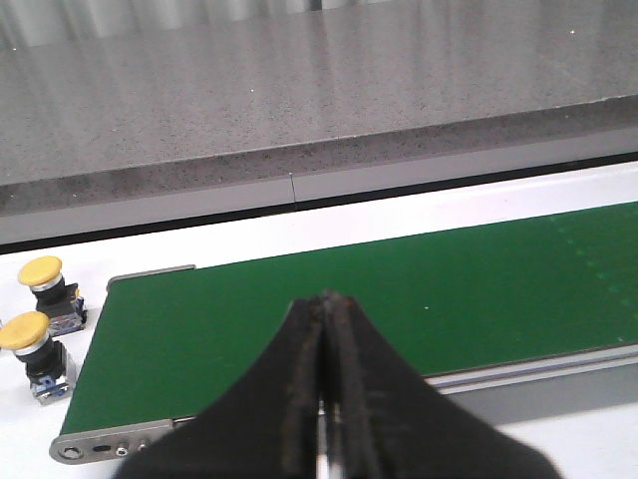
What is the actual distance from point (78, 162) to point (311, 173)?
0.274 m

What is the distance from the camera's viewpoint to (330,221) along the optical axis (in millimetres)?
595

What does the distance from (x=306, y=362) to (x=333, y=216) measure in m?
0.522

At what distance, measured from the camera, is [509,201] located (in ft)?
1.940

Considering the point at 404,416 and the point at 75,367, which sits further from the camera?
the point at 75,367

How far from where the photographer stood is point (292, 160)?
0.577m

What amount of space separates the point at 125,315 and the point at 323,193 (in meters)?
0.292

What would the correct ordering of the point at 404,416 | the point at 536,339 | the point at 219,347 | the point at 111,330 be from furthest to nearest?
the point at 111,330 > the point at 219,347 > the point at 536,339 > the point at 404,416

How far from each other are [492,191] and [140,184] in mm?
428

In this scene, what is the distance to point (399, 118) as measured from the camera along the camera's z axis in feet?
1.937

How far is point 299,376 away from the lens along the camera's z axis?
7.8 centimetres

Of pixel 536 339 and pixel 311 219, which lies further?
pixel 311 219

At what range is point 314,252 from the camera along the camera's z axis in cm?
44.3

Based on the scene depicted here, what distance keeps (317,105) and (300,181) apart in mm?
115

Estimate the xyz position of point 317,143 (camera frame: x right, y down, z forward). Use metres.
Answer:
(-0.003, -0.086, 0.566)

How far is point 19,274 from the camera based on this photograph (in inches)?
17.66

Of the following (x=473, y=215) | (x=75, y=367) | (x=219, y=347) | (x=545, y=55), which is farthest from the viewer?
(x=545, y=55)

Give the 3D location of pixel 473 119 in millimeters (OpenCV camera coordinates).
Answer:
(178, -114, 570)

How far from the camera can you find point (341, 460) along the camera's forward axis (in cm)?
7.9

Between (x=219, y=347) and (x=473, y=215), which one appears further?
(x=473, y=215)

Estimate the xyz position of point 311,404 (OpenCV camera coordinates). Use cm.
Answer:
(-0.1, 2.9, 7.5)

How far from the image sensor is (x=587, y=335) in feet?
1.118

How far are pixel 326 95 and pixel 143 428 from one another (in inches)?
19.06
